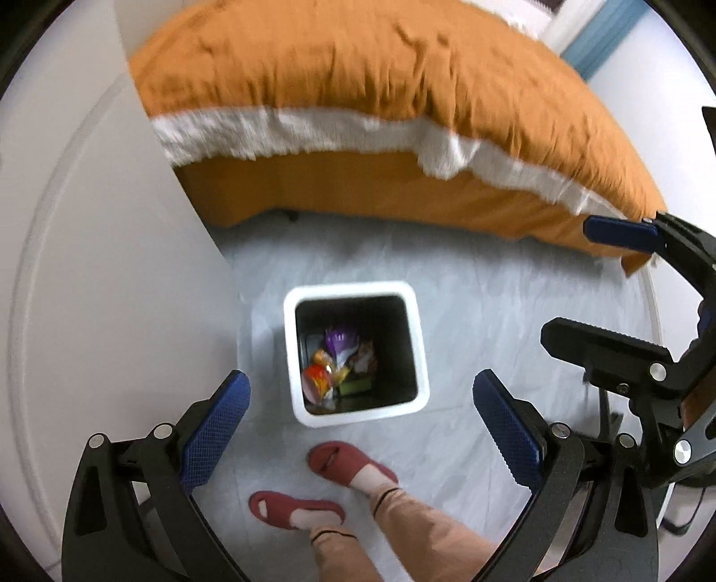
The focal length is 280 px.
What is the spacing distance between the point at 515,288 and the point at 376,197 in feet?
1.996

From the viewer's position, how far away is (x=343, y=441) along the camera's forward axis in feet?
2.091

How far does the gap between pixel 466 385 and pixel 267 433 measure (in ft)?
1.868

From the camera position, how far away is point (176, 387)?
25.3 centimetres

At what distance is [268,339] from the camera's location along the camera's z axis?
0.674 meters

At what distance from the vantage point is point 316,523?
498 millimetres

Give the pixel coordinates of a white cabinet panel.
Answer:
(90, 268)

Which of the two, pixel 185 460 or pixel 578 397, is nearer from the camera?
pixel 185 460

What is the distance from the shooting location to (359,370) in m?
0.640

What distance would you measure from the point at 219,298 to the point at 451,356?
61.9 cm

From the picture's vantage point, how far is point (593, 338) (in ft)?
0.226

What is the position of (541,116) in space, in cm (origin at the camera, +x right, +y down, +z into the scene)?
(36.9, -36.9, 36.8)

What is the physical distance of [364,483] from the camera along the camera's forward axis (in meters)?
0.543

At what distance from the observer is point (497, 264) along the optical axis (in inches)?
34.18

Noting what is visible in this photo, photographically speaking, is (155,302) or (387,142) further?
(387,142)

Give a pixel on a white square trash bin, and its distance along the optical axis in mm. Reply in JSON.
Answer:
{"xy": [358, 413], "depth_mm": 385}

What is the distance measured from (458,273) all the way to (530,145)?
49.3cm

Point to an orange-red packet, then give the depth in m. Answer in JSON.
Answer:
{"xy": [315, 380], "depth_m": 0.542}

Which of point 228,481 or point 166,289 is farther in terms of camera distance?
point 228,481

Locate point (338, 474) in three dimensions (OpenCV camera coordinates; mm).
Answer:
(-47, 417, 560)
